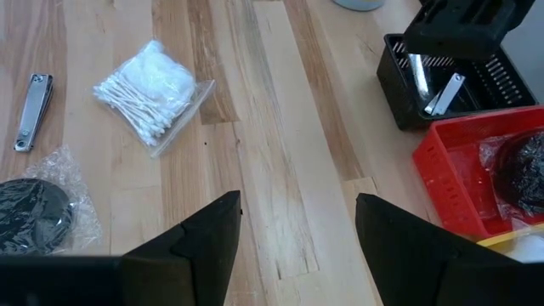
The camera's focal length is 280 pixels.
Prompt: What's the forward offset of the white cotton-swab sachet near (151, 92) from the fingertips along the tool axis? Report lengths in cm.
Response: 18.5

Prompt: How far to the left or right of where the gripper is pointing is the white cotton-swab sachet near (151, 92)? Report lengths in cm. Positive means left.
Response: +13.2

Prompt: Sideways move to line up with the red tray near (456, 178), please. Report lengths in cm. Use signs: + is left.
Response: -15.5

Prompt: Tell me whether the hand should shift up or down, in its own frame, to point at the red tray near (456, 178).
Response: down

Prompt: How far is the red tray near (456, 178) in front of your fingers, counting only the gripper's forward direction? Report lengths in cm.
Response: 12.9

